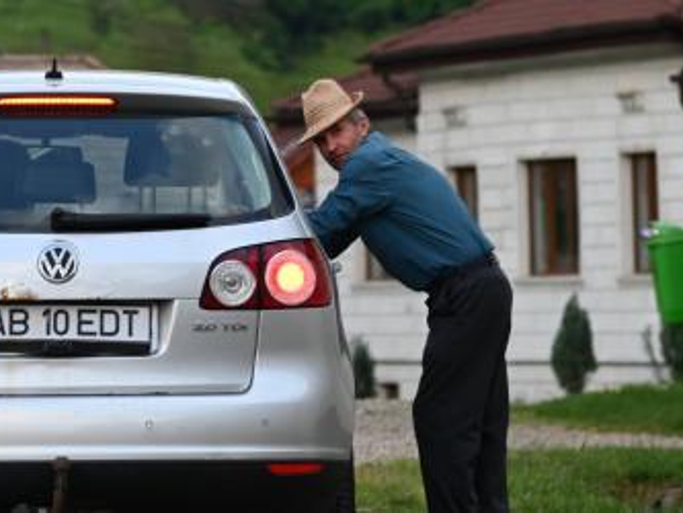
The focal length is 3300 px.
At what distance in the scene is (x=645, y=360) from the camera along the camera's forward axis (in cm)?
3483

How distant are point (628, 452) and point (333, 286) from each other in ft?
21.2

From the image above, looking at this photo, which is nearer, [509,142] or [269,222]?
[269,222]

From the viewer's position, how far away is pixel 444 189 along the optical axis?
10487 millimetres

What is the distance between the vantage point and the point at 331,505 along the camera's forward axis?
9521 millimetres

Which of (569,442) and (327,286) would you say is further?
(569,442)

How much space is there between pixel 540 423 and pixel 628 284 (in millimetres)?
13131

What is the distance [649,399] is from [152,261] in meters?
13.9

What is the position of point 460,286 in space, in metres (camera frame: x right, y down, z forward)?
(0.37, 0.09, 10.43)

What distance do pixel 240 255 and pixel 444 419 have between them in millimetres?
1550

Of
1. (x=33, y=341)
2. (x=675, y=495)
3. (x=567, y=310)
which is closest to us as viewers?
(x=33, y=341)

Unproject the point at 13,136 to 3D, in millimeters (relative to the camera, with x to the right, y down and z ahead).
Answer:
(-932, -341, 9355)

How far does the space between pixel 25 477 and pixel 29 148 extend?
1.00 m

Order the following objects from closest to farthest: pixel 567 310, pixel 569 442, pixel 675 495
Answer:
pixel 675 495 < pixel 569 442 < pixel 567 310

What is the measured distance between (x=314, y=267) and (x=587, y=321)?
2582 cm

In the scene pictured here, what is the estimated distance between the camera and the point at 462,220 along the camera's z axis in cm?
1045

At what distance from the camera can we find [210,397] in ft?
29.8

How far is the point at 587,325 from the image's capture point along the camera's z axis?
34.9 meters

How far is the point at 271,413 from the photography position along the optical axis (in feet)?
29.9

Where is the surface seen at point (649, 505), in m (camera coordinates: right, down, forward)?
(1.29, 1.05, 13.90)

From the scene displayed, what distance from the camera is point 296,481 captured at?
9205 mm

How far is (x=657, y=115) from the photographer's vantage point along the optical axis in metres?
34.6

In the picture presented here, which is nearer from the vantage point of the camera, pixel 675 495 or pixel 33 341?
pixel 33 341
